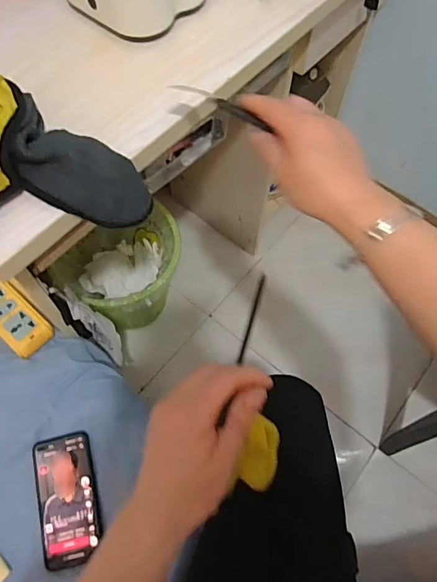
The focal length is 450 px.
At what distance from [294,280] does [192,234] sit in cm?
29.3

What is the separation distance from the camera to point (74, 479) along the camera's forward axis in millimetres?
570

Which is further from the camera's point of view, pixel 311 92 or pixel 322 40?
pixel 311 92

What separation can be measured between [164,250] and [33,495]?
23.27 inches

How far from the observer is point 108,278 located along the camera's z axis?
1015 mm

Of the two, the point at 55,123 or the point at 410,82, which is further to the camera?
the point at 410,82

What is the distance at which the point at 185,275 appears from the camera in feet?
3.837

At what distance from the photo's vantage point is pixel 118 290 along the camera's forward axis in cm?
99.4

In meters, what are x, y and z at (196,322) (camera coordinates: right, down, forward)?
(-0.057, 0.081, 1.158)

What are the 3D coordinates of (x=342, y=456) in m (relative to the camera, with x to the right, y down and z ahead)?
(0.296, 0.394, 1.069)

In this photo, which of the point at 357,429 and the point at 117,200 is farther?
the point at 357,429

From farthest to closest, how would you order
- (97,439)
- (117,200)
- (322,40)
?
(322,40) > (97,439) > (117,200)

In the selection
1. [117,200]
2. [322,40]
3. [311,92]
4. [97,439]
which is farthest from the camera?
[311,92]

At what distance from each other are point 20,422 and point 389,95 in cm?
97.4

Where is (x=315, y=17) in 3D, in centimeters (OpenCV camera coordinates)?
(11.6, -32.9, 54.0)

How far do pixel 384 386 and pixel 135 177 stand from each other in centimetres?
87.8

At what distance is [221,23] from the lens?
0.514 meters

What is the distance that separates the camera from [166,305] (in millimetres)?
1150

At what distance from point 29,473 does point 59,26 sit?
0.541m

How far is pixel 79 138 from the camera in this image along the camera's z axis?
0.403 meters

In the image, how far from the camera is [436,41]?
0.872 m

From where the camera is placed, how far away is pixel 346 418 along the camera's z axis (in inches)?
42.64

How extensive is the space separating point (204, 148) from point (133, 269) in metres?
0.511
